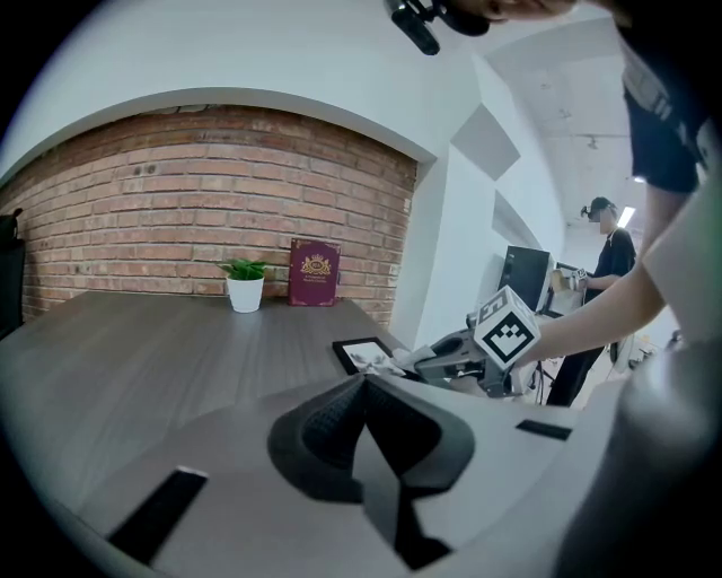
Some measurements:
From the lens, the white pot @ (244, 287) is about 40.9 centimetres away.
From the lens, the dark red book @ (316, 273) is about 55.6 centimetres away.
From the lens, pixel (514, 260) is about 101.0 centimetres away.
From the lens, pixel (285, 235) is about 56.3 centimetres away.
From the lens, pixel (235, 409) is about 16.3 centimetres away.
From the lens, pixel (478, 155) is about 55.0 centimetres away.
